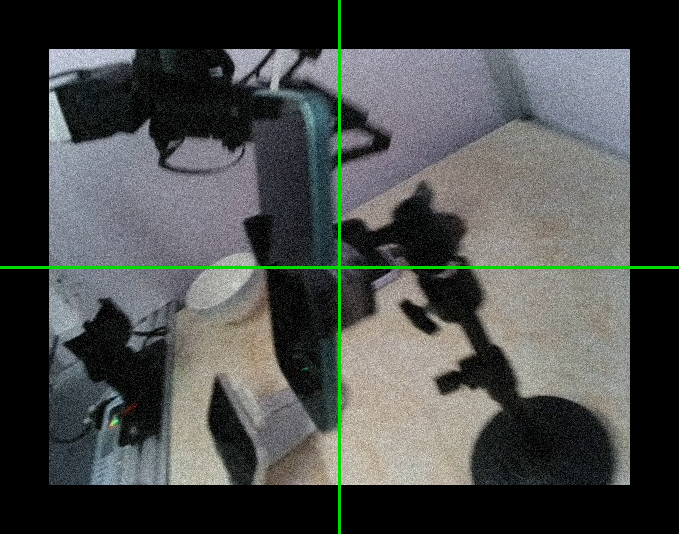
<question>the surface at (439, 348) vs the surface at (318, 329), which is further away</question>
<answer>surface at (439, 348)</answer>
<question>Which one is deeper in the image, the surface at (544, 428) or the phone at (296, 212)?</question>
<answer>surface at (544, 428)</answer>
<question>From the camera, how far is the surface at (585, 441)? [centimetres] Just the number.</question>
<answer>31.1</answer>
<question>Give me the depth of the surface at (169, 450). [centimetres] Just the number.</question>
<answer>53.6</answer>
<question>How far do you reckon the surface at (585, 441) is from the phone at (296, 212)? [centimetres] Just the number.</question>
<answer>28.8</answer>
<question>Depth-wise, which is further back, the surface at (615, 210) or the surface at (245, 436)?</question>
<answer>surface at (615, 210)</answer>
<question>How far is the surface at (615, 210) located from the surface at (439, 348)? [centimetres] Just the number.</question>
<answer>27.1</answer>
